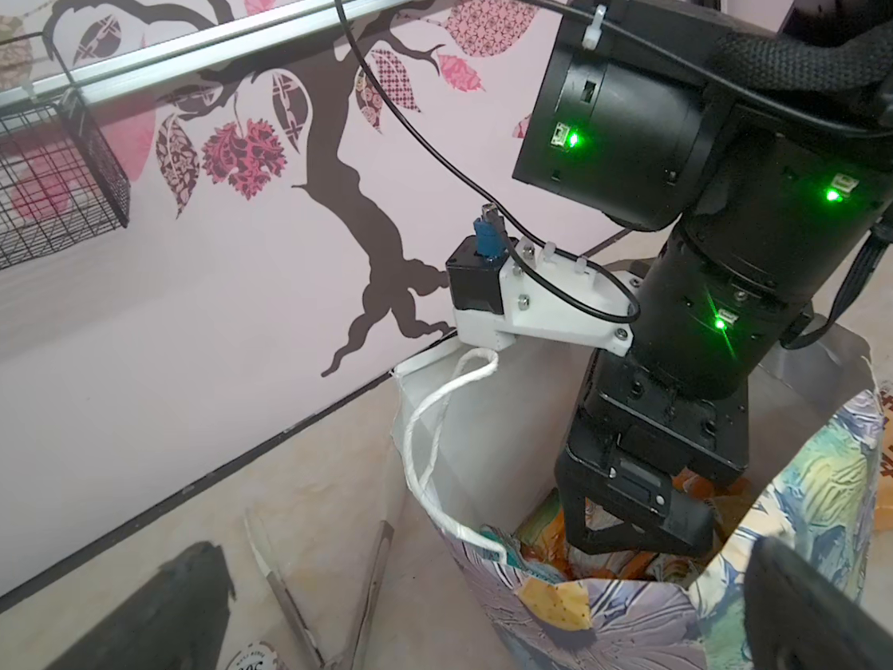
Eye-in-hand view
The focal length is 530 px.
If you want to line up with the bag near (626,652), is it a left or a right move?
Confirmed: right.

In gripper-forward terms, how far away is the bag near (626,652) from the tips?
5.0 cm or so.

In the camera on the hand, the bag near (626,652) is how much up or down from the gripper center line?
Roughly 11.1 cm down.

